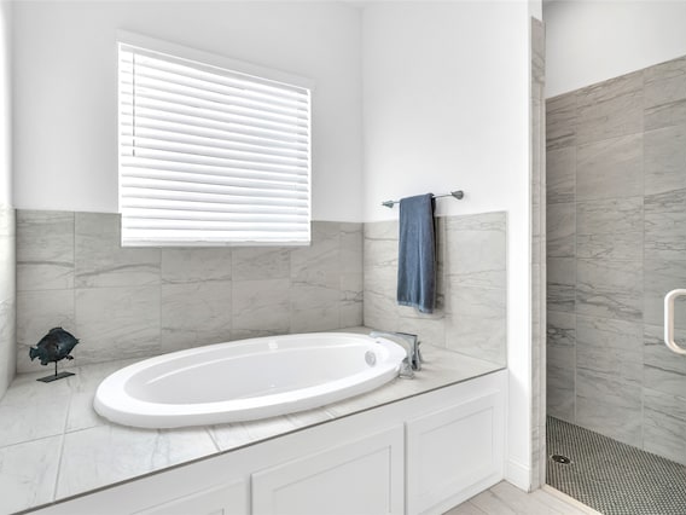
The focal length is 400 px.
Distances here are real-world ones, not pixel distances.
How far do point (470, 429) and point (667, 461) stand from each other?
3.87ft

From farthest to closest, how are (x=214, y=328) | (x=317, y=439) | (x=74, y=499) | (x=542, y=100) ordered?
(x=214, y=328) > (x=542, y=100) > (x=317, y=439) > (x=74, y=499)

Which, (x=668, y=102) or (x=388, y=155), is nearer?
(x=668, y=102)

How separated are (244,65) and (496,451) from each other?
260cm

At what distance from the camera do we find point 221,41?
95.5 inches

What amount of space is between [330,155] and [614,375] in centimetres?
227

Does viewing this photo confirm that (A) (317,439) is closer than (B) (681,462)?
Yes

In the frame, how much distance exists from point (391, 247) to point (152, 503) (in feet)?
6.49

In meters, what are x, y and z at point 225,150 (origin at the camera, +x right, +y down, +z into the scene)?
(-0.72, -0.65, 2.44)

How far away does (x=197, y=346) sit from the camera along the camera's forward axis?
2.36 meters

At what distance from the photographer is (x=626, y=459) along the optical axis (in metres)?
2.15

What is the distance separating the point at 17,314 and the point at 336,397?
62.5 inches

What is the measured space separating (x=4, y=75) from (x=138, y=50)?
2.19ft

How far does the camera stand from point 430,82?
7.98 ft

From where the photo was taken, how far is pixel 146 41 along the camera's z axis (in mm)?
2177

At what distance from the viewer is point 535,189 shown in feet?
6.27

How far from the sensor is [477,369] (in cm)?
198

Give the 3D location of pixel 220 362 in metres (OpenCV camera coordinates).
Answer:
(-0.66, 0.56, 2.16)

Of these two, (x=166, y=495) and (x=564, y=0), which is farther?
(x=564, y=0)

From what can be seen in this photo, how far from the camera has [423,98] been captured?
2481 millimetres

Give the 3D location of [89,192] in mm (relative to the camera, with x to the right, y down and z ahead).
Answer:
(-1307, -334, 2075)

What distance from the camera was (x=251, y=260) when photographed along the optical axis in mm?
2533

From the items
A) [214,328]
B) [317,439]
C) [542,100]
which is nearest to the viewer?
[317,439]
